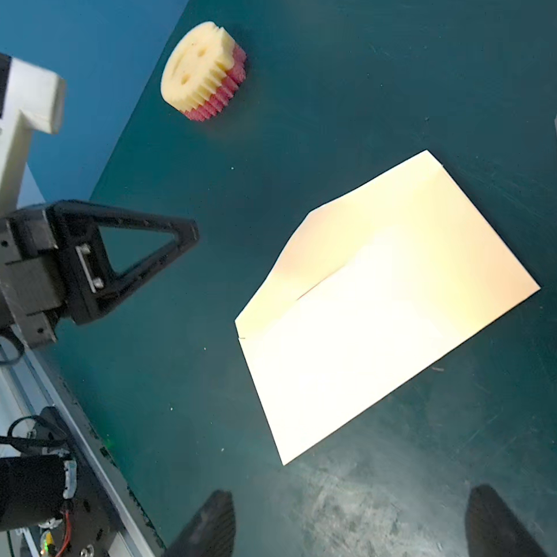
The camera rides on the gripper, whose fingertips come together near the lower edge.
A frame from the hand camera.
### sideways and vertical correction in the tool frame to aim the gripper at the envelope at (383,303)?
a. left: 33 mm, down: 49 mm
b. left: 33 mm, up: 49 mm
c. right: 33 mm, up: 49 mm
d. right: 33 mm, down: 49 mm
d.

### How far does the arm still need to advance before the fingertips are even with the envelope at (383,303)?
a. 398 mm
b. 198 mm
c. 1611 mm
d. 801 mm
b.

